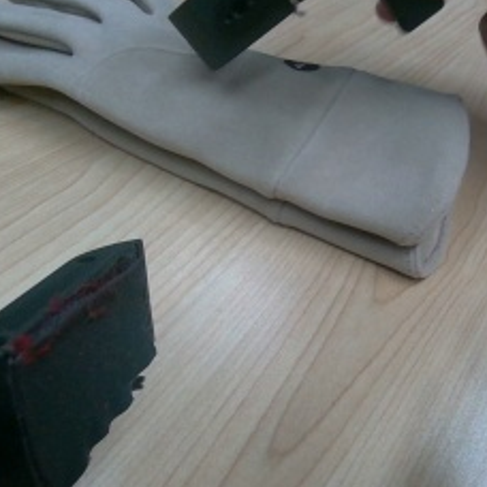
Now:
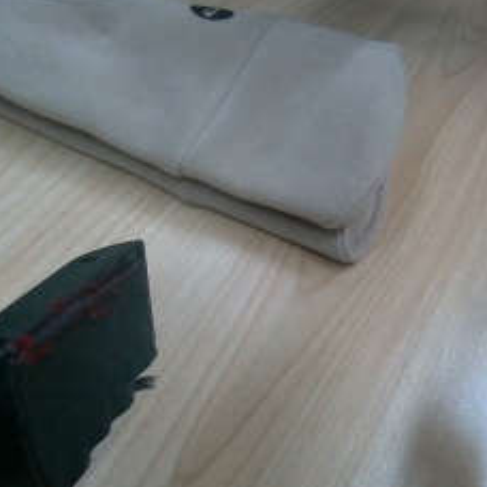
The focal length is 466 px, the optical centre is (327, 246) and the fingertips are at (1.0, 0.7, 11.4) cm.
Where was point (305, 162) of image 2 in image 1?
[383, 188]
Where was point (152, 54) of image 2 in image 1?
[252, 97]
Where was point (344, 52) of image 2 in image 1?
[414, 99]
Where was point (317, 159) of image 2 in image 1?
[393, 186]
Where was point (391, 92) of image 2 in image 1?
[457, 133]
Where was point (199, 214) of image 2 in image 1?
[284, 233]
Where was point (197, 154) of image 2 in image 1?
[289, 179]
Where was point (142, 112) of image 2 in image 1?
[242, 143]
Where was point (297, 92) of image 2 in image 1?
[377, 130]
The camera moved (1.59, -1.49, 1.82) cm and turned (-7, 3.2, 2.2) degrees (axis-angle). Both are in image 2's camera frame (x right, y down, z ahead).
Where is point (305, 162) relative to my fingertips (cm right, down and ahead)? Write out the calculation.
In image 1: (383, 188)
Lens distortion: small
With the camera's turn undone = (383, 188) rotated by (7, -3.2, -2.2) degrees = (354, 128)
Parallax in x = 354 - 305 = 49 px
Pixels from centre = 354 - 327 = 27 px
Depth = (focal length × move right - pixels from centre × move ahead) / parallax = (466 × 1.59 - 27 × 1.82) / 49 = (740.94 - 49.14) / 49 = 691.8 / 49 = 14.1 cm
Right of the camera = (x - centre x) × depth / focal length = (305 - 327) × 14.1 / 466 = -0.7 cm
Down from the camera = (y - centre y) × depth / focal length = (162 - 246) × 14.1 / 466 = -2.5 cm
Offset = (right, down, depth) - fingertips = (-0.7, -2.5, 14.1) - (1.0, 0.7, 11.4) = (-1.7, -3.2, 2.7) cm
Between the fingers? no
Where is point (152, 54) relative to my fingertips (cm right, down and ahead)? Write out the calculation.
In image 1: (252, 97)
Lens distortion: small
With the camera's turn undone = (252, 97) rotated by (7, -3.2, -2.2) degrees = (213, 33)
Parallax in x = 213 - 152 = 61 px
Pixels from centre = 213 - 327 = -114 px
Depth = (focal length × move right - pixels from centre × move ahead) / parallax = (466 × 1.59 - (-114) × 1.82) / 61 = (740.94 - (-207.48)) / 61 = 948.42 / 61 = 15.5 cm
Right of the camera = (x - centre x) × depth / focal length = (152 - 327) × 15.5 / 466 = -5.8 cm
Down from the camera = (y - centre y) × depth / focal length = (54 - 246) × 15.5 / 466 = -6.4 cm
Offset = (right, down, depth) - fingertips = (-5.8, -6.4, 15.5) - (1.0, 0.7, 11.4) = (-6.8, -7.1, 4.1) cm
Between the fingers? no
